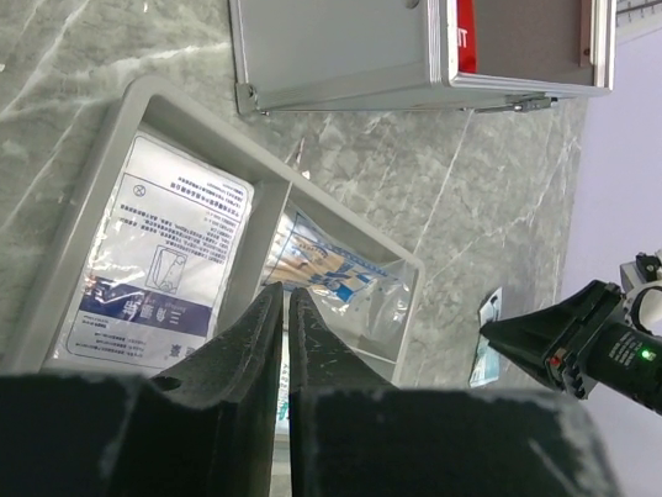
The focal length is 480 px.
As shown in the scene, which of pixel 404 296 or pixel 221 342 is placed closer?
pixel 221 342

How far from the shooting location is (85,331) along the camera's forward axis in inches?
6.73

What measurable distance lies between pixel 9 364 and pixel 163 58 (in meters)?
0.14

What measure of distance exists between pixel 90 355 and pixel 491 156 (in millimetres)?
433

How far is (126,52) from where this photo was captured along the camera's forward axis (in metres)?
0.20

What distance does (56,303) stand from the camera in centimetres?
15.4

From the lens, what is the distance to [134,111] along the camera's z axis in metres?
0.17

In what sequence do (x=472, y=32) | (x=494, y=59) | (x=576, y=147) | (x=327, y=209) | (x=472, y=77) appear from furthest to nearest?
(x=576, y=147) > (x=494, y=59) > (x=472, y=32) > (x=327, y=209) > (x=472, y=77)

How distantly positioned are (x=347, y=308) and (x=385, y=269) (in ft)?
0.12

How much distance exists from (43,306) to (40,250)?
0.04m

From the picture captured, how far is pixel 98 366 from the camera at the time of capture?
0.17 m

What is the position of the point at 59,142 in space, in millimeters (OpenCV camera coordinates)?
(-106, -41, 181)

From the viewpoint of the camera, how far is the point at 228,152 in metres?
0.21

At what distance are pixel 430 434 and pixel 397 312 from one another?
0.29 metres

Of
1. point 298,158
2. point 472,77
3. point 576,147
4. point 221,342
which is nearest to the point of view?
point 221,342

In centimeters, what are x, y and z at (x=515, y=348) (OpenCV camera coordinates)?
(17.7, 9.6, 47.4)

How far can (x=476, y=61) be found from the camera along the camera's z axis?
1.301 ft

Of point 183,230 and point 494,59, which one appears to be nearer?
point 183,230

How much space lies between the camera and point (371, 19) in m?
0.19

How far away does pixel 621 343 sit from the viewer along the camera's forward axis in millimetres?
426

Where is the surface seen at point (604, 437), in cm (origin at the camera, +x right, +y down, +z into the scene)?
(39.1, 27.0, 71.2)

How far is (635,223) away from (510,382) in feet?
1.08

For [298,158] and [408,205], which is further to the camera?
[408,205]
